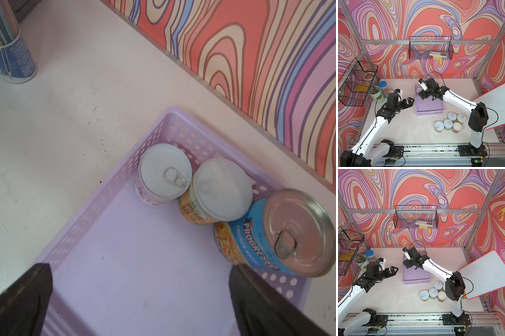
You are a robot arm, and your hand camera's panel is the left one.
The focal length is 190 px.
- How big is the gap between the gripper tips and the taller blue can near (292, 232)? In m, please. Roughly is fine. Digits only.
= 0.20
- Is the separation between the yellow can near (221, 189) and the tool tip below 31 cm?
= Yes.
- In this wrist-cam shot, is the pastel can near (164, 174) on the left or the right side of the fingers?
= right
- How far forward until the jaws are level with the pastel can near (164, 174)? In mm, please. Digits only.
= 164
